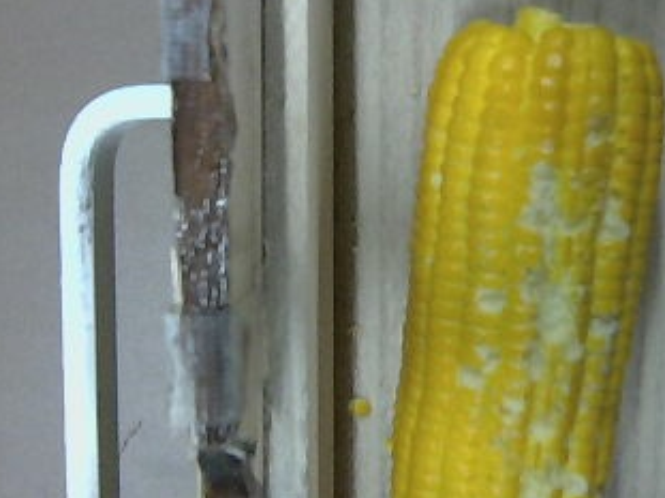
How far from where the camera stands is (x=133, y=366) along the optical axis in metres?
0.385

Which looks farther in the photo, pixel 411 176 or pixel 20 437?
pixel 20 437

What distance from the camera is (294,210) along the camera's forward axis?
0.670 feet

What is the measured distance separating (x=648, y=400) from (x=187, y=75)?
0.461 feet

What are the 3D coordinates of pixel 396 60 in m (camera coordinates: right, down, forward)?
(0.015, -0.045, 0.235)

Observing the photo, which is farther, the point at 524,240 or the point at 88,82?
the point at 88,82

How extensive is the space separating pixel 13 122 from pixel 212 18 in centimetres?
22.5

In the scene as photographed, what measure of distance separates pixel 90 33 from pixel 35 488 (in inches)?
6.69

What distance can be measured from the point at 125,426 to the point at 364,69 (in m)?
0.204

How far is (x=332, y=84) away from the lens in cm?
23.2

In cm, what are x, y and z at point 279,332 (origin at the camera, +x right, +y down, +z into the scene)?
(-1.1, 1.7, 20.7)

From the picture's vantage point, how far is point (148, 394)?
386mm

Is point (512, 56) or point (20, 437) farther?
point (20, 437)

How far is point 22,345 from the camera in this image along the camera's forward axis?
38.7 centimetres

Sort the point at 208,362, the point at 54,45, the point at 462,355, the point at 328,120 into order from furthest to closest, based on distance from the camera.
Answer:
1. the point at 54,45
2. the point at 328,120
3. the point at 462,355
4. the point at 208,362

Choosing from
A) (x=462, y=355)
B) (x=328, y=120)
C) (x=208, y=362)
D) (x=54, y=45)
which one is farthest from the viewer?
(x=54, y=45)

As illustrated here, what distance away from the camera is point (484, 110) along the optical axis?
0.196m

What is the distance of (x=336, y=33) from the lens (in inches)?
9.28

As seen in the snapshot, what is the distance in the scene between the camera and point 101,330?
0.741 ft

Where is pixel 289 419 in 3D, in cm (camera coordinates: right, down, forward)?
(-0.8, 3.5, 21.0)

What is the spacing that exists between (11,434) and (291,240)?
0.227 meters

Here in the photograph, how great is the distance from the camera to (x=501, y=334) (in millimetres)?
198
